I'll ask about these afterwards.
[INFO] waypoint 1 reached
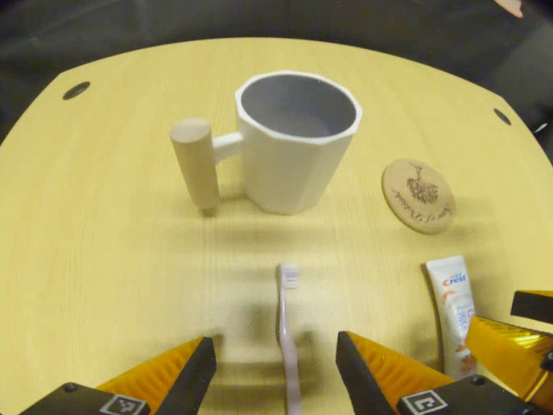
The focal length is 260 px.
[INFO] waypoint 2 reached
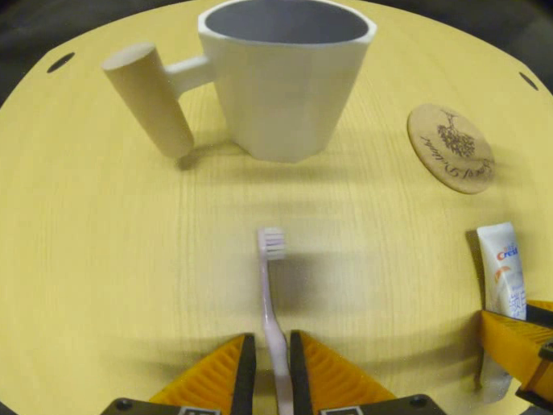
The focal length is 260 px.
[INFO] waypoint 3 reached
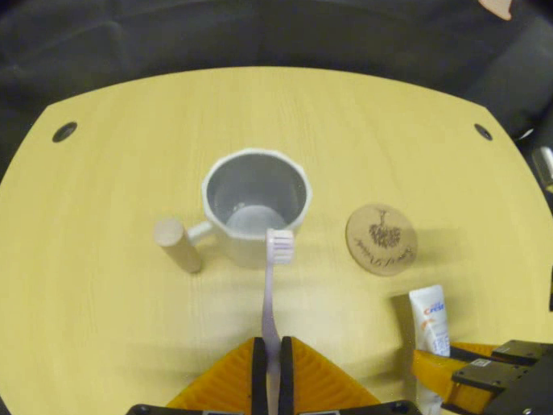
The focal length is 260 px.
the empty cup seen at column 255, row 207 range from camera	278 mm
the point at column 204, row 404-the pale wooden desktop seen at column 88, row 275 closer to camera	the point at column 204, row 404
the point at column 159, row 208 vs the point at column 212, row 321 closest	the point at column 212, row 321
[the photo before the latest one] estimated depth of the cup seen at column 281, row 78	92 mm
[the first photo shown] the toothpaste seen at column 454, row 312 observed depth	175 mm
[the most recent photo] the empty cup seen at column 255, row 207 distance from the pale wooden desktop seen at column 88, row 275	227 mm
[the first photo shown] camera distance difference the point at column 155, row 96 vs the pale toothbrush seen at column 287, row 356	160 mm
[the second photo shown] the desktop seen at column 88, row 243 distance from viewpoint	156 mm
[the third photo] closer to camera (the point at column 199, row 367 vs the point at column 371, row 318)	the point at column 199, row 367
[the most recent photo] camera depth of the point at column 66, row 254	253 mm
